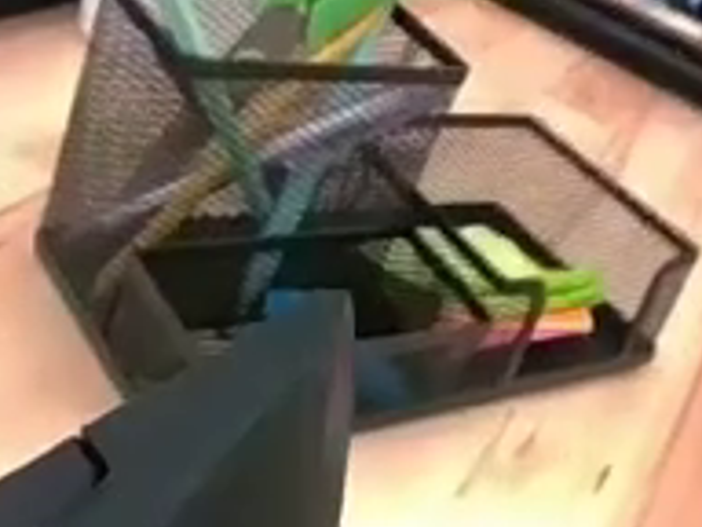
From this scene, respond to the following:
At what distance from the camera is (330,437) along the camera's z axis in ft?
0.33

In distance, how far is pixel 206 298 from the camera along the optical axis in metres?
0.37

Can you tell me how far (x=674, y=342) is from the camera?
0.48 meters

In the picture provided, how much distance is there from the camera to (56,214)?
0.39 meters

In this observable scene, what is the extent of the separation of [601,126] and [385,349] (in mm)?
331

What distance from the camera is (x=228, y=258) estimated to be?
37.6 cm

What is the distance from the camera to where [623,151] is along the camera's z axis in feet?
2.08

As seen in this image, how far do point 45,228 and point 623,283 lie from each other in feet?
0.68

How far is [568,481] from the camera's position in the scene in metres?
0.39

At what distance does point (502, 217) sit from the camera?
49.2 centimetres

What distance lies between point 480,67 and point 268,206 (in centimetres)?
32.8

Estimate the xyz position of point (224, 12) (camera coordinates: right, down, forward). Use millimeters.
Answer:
(-38, -78, 372)

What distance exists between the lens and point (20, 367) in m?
0.35

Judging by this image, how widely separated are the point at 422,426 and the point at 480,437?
20mm

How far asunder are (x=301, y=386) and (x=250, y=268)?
11.53 inches

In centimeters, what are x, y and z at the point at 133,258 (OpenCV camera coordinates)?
(-6.2, -0.3, 36.1)

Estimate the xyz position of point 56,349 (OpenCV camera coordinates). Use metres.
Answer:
(-0.085, 0.024, 0.366)

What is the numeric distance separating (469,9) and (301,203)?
41.1 cm
